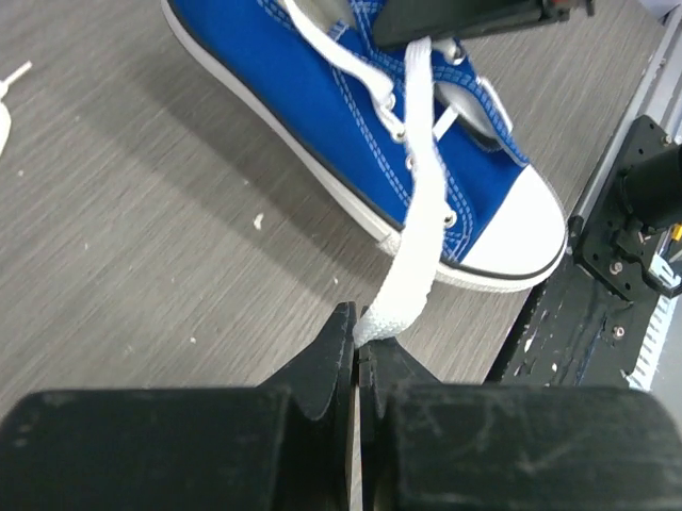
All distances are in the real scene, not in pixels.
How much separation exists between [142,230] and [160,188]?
2.8cm

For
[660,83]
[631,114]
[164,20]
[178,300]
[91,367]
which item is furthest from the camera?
[660,83]

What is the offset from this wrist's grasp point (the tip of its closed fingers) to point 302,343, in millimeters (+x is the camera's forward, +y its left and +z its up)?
(139, 28, -36)

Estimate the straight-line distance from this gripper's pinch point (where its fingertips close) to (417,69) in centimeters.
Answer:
11.7

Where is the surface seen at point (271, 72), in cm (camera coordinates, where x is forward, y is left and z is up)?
(22.7, 3.4, 9.0)

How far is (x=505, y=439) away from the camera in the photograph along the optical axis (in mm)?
31

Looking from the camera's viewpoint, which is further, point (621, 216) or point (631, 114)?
point (631, 114)

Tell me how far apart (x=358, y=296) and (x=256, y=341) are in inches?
2.88

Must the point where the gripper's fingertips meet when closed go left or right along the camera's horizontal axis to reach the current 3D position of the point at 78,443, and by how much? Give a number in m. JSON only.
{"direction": "left", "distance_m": 0.022}

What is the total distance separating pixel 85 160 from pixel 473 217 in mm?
223

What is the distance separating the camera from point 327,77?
0.734ft

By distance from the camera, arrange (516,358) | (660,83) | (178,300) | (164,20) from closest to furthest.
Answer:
1. (178,300)
2. (164,20)
3. (516,358)
4. (660,83)

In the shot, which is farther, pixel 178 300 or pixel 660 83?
pixel 660 83

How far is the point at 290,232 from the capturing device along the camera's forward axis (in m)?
0.30

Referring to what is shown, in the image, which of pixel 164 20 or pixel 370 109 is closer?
pixel 370 109

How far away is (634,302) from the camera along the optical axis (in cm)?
38.6

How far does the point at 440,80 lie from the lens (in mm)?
222

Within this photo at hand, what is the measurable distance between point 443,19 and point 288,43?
7.5 cm

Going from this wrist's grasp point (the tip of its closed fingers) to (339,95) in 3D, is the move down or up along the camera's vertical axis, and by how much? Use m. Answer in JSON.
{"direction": "up", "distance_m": 0.097}

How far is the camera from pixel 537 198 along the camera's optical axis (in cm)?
25.3

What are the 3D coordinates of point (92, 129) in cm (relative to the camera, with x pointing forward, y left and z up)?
(27.9, 14.7, 7.5)

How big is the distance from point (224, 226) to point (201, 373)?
8.9 cm

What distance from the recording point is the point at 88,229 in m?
0.27

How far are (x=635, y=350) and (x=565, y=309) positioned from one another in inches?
3.03

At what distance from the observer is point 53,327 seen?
0.25m

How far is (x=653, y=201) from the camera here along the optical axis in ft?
1.25

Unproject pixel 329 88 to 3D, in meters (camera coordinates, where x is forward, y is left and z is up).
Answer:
(0.224, 0.005, 0.081)
